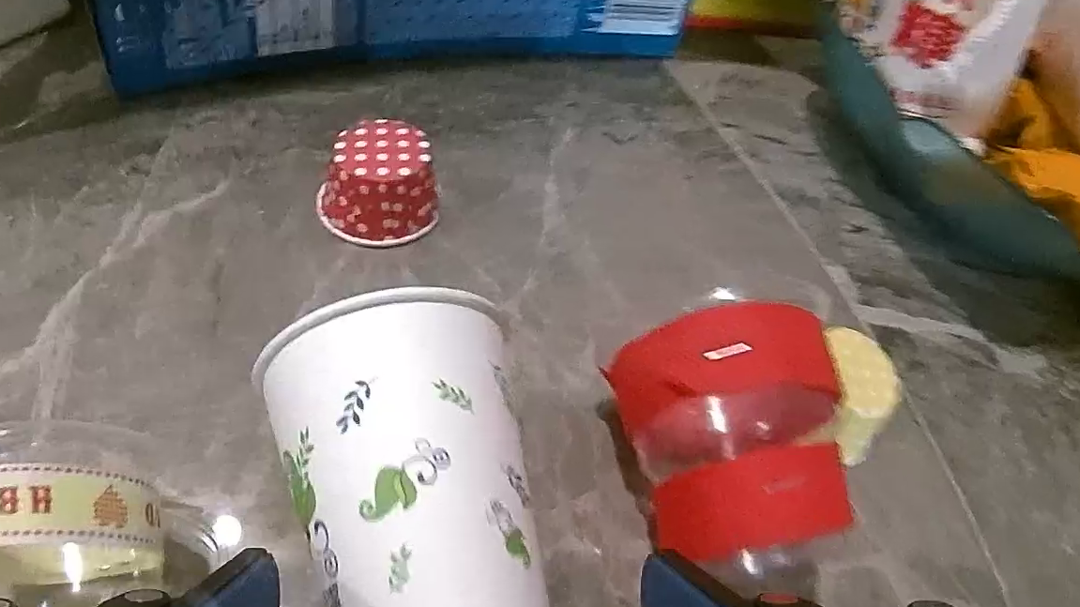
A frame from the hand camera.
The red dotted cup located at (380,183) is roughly 4.3 cm across.
